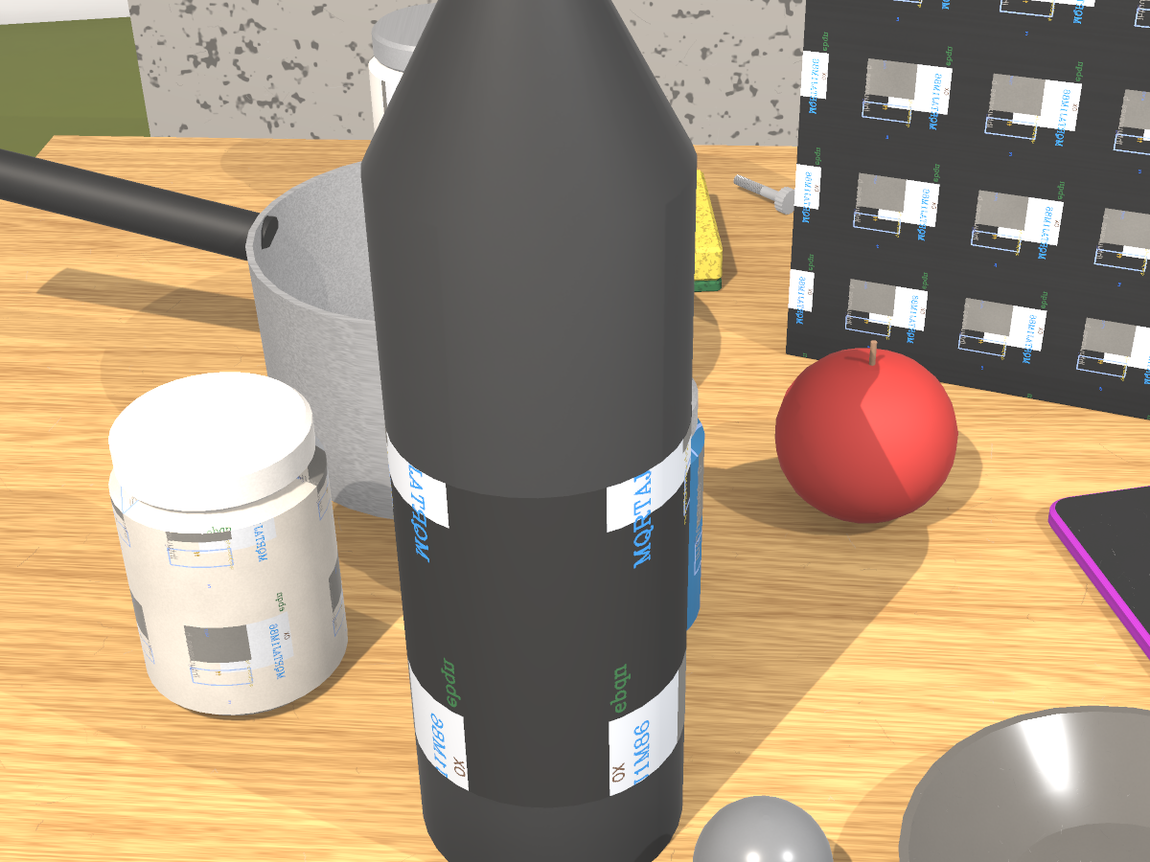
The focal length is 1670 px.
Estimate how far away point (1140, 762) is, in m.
0.55
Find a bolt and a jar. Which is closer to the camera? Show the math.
Bolt: at (778, 197), depth ≈ 92.7 cm
Jar: at (228, 542), depth ≈ 55.2 cm
Compare the depths: 55.2 < 92.7
Answer: jar
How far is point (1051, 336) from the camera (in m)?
0.75
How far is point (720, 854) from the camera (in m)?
0.49
